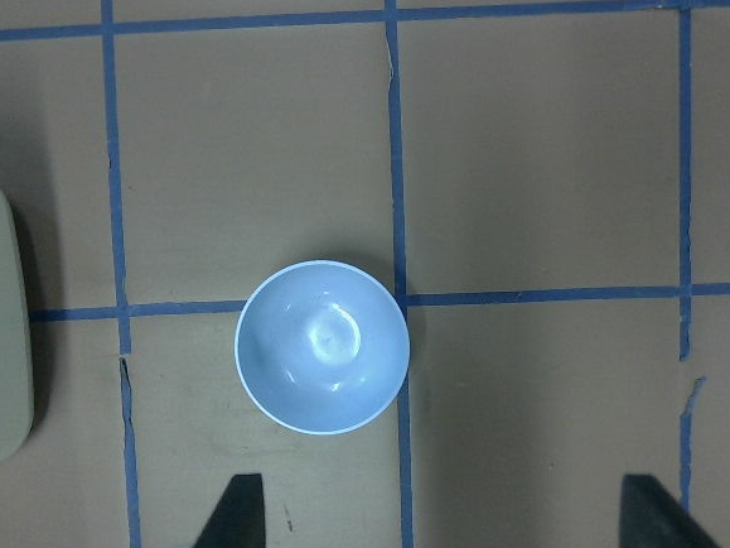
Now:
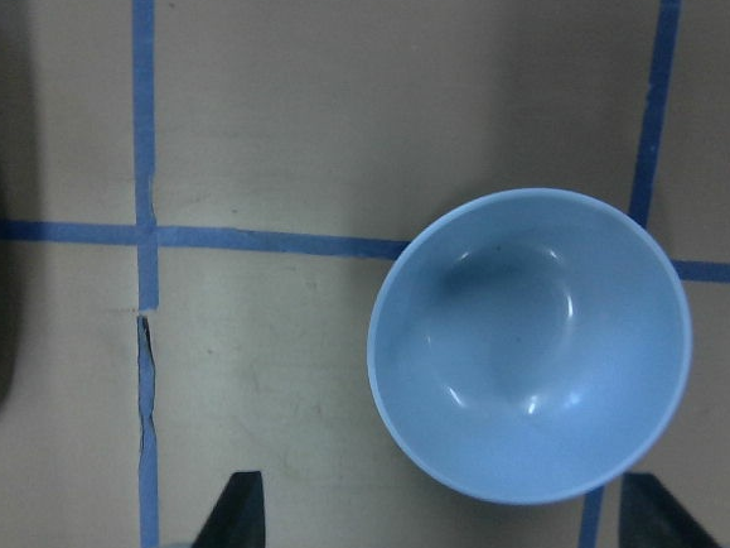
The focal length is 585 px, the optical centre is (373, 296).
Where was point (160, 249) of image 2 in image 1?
[131, 318]
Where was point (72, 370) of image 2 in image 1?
[83, 394]
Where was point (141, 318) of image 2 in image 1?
[122, 359]
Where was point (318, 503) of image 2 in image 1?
[234, 466]
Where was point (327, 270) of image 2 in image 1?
[225, 321]
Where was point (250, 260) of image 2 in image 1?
[181, 319]
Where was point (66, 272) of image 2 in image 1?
[78, 336]
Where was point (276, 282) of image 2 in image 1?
[197, 330]
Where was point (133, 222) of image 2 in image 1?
[115, 305]
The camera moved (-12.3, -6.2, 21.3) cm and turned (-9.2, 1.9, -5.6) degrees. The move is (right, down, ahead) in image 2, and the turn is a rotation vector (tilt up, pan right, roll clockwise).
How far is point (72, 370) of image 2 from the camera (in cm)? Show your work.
In image 1: (83, 394)
Lens distortion: small
Corrected for the turn = (83, 394) rotated by (9.2, -1.9, 5.6) degrees = (58, 270)
Shift in y = 270 − 370 = -100 px
Pixels from centre = 270 − 296 = -26 px
Depth = (focal length × move down − pixels from centre × move ahead) ÷ shift = (585 × (-6.2) − (-26) × 21.3) ÷ (-100) = (-3627 − (-553.8)) ÷ (-100) = -3073.2 ÷ (-100) = 30.7 cm
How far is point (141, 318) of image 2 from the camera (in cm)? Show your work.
In image 1: (122, 359)
Lens distortion: small
Corrected for the turn = (122, 359) rotated by (9.2, -1.9, 5.6) degrees = (99, 239)
Shift in y = 239 − 318 = -79 px
Pixels from centre = 239 − 296 = -57 px
Depth = (focal length × move down − pixels from centre × move ahead) ÷ shift = (585 × (-6.2) − (-57) × 21.3) ÷ (-79) = (-3627 − (-1214.1)) ÷ (-79) = -2412.9 ÷ (-79) = 30.5 cm
